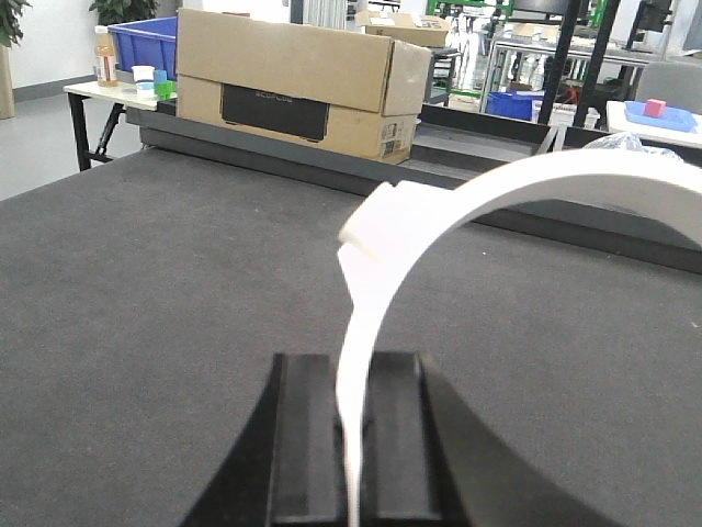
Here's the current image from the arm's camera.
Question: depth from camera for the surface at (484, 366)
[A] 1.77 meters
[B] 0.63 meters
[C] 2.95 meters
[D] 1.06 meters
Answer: [B]

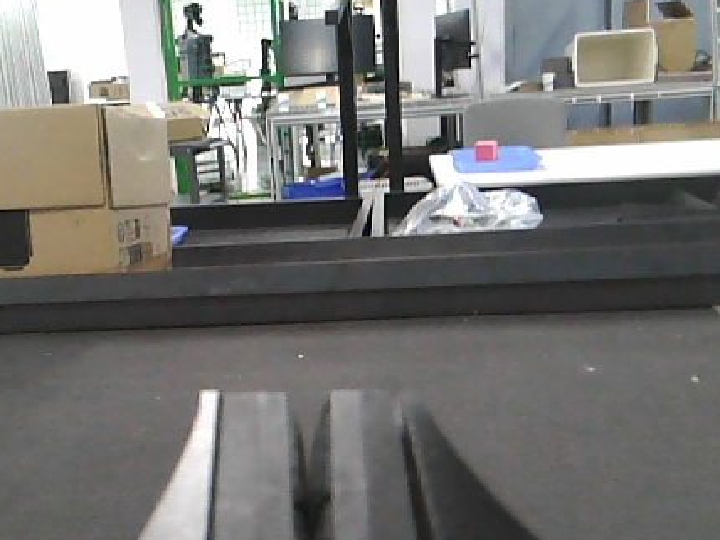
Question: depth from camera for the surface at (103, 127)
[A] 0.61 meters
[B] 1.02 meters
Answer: [B]

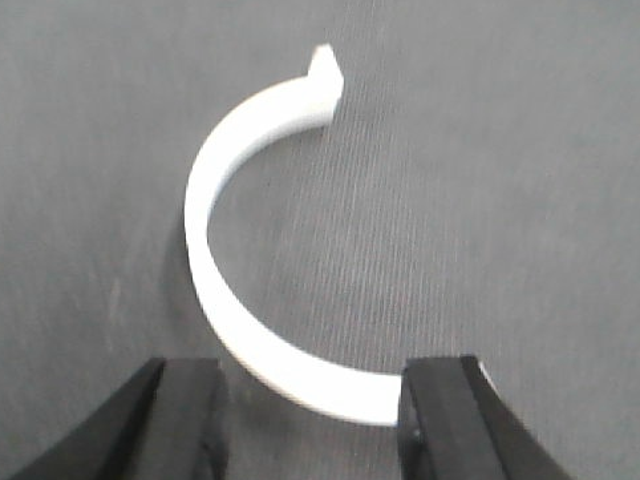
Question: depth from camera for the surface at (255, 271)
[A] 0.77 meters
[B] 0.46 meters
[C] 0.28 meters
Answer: [C]

